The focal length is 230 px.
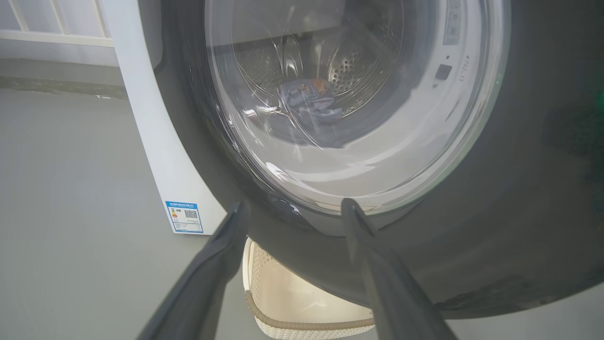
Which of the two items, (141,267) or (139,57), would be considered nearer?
(139,57)

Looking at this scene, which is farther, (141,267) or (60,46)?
(60,46)

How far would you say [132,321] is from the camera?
41.6 cm

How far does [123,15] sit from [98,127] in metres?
0.800

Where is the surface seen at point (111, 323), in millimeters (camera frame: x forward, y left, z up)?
(409, 363, -297)

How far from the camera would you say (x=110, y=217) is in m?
0.588

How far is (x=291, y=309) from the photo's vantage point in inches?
19.13

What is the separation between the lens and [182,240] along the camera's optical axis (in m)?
0.570

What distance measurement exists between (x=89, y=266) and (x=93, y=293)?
0.073 metres

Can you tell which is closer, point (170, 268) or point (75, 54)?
point (170, 268)

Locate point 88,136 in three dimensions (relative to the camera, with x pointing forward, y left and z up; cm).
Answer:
(81.2, 79.5, 11.2)

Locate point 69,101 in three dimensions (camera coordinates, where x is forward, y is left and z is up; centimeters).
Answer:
(97.1, 105.8, 29.4)

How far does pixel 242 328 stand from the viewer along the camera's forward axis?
0.437 metres

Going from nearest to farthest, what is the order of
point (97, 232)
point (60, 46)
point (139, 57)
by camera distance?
point (139, 57) < point (97, 232) < point (60, 46)

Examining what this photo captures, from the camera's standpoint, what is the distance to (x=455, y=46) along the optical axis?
338mm

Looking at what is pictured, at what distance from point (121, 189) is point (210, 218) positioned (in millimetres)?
360

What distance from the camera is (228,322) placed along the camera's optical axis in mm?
442

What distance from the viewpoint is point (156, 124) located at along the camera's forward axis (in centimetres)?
38.0

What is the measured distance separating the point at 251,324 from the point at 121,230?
41.1 centimetres

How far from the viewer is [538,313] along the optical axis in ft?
1.699

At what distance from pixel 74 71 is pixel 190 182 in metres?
1.077

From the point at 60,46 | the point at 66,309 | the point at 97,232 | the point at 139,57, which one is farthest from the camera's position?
the point at 60,46

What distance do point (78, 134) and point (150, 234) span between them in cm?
58.7
